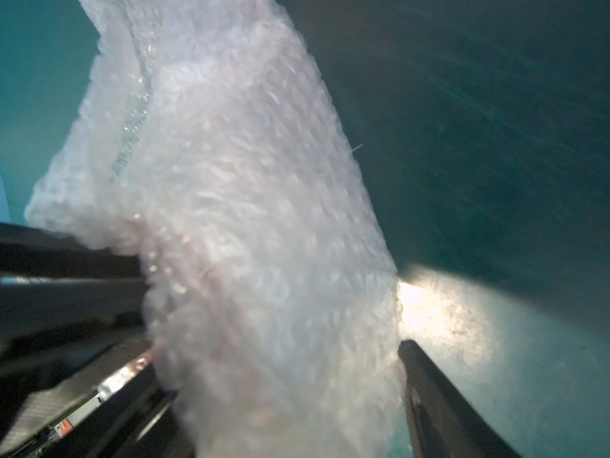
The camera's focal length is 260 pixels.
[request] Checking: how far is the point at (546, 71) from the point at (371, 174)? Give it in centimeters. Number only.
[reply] 6.4
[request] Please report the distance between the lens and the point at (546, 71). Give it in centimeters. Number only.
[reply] 8.1
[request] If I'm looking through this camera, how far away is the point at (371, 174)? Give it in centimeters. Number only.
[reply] 11.6
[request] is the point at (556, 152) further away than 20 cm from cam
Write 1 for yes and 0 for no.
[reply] 0
